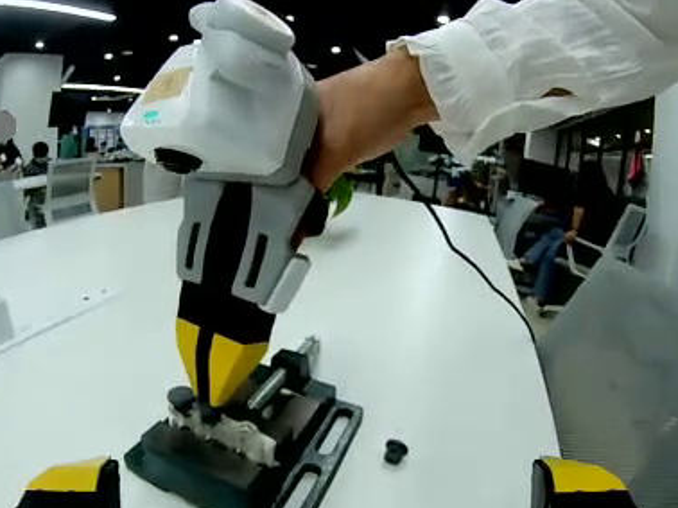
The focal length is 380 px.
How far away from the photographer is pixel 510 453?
0.920 ft

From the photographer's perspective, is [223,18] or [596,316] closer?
[223,18]

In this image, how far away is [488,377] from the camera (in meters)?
0.41

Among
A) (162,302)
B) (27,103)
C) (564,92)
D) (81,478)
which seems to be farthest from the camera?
(27,103)

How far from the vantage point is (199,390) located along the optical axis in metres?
0.20

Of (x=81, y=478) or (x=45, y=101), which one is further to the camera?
(x=45, y=101)

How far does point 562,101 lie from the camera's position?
180 millimetres

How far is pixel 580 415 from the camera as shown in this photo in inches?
12.03

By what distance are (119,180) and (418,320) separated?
15.666 ft

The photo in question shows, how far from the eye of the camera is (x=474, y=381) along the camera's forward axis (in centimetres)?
39.9

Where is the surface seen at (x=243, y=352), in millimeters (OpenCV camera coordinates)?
(-50, 51, 188)

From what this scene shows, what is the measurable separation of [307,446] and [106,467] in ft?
0.65

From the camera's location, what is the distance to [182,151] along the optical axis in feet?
0.49

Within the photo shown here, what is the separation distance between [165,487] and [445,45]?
0.32m

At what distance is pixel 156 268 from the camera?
25.96 inches

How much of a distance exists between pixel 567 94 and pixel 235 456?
293mm

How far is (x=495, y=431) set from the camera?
312mm

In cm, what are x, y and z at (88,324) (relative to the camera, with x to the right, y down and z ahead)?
(-33.3, 8.3, 41.9)

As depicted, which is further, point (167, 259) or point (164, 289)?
point (167, 259)

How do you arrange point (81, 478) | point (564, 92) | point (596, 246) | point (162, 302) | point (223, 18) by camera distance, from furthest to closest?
point (596, 246)
point (162, 302)
point (564, 92)
point (223, 18)
point (81, 478)

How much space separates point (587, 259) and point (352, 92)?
2.49 metres

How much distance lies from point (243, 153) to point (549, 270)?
2657 millimetres

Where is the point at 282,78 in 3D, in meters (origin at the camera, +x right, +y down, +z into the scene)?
(-0.023, -0.076, 0.150)
